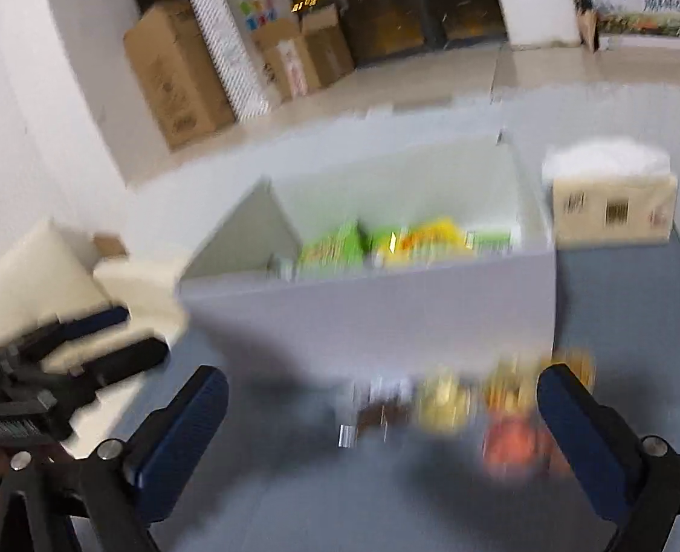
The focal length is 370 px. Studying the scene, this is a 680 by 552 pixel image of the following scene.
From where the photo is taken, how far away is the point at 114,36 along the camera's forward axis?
73.9 cm

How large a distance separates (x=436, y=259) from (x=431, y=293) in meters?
0.024

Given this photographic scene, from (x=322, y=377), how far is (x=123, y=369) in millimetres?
185

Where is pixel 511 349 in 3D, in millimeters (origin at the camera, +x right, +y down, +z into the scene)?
(116, 52, 231)

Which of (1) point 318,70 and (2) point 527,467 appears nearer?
(2) point 527,467

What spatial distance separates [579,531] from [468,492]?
0.078 m

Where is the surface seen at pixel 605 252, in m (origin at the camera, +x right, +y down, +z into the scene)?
(0.257, -0.021, 0.294)

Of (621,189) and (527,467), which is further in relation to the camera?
(621,189)

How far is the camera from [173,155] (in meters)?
0.885

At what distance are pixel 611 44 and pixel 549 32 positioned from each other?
14.0cm

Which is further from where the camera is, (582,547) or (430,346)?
(430,346)

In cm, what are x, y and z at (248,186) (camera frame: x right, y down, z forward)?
(-17.6, -16.7, 67.9)

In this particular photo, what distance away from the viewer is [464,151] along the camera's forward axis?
1.134ft

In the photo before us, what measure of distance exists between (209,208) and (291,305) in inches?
23.83

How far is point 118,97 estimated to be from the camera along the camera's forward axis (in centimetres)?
80.2

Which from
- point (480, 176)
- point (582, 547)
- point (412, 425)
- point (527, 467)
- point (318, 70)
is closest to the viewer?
point (582, 547)

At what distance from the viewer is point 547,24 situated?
542 mm

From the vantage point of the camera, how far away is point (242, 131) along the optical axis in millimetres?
737

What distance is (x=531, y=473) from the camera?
0.612 feet

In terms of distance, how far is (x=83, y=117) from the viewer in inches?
29.87

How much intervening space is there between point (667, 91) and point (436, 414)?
463mm

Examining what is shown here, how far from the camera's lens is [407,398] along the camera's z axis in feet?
0.882

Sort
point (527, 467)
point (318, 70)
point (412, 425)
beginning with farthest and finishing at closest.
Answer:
point (318, 70)
point (412, 425)
point (527, 467)
